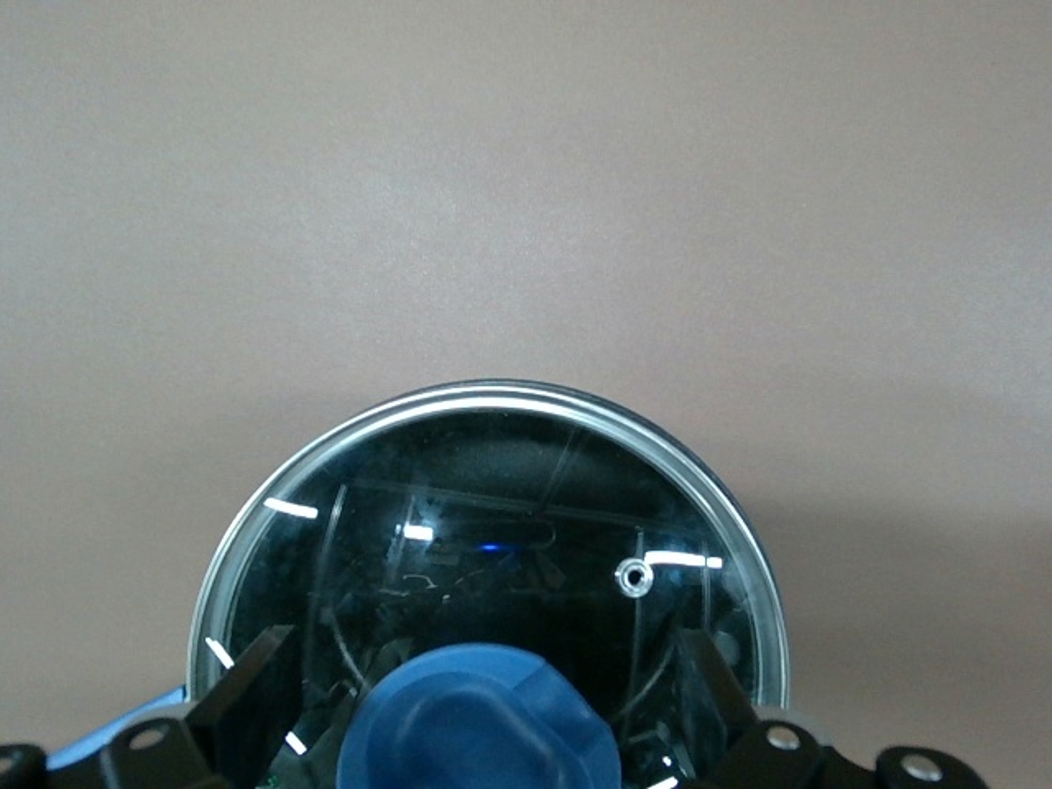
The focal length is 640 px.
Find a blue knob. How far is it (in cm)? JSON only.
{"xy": [482, 724], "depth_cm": 13.7}
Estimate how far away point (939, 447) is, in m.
0.27
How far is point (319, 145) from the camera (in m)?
0.26
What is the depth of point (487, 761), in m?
0.14
